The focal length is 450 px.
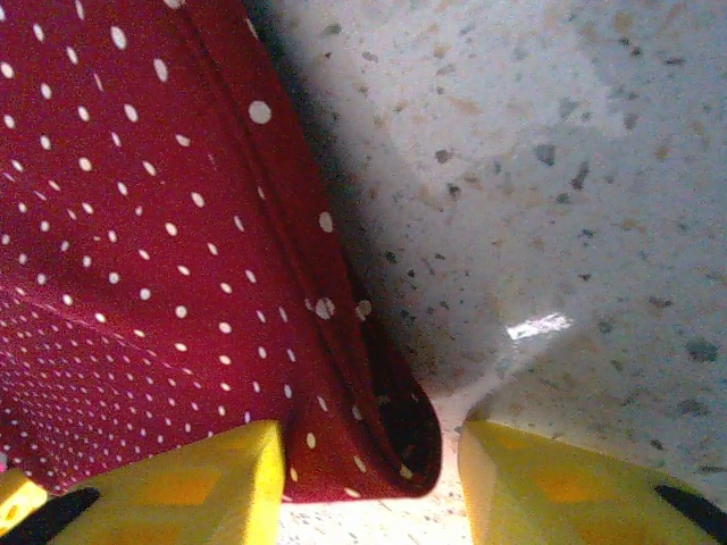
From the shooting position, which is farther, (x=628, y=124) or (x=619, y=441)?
(x=619, y=441)

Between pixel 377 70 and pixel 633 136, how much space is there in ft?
0.113

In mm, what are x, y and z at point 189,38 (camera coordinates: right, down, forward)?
(-26, -36, 66)

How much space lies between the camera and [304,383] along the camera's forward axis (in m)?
0.090

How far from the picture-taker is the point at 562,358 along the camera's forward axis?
0.228 feet

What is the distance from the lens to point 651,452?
0.069 m

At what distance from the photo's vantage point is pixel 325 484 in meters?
0.096

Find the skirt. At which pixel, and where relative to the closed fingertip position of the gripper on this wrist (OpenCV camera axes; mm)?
(138,251), offset (-56, -41, 13)

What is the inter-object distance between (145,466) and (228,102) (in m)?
0.058

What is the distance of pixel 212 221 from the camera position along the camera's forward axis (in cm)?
8.8

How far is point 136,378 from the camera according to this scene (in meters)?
0.149

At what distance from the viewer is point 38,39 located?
0.283ft

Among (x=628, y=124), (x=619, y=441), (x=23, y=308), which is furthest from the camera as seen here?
(x=23, y=308)

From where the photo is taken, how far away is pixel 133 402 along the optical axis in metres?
0.159

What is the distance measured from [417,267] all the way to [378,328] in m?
0.016

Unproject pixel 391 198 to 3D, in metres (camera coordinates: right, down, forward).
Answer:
(0.004, -0.013, 0.073)

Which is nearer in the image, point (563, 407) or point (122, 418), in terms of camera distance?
point (563, 407)
